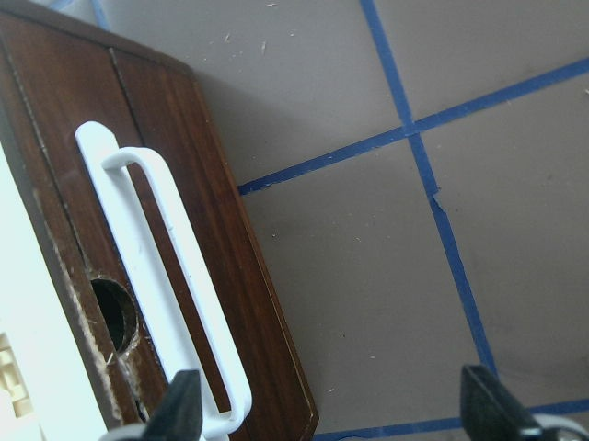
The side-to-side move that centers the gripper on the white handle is 4.5 in left.
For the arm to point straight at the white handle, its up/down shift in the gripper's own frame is 3.3 in up.
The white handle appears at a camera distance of 9.0 in.
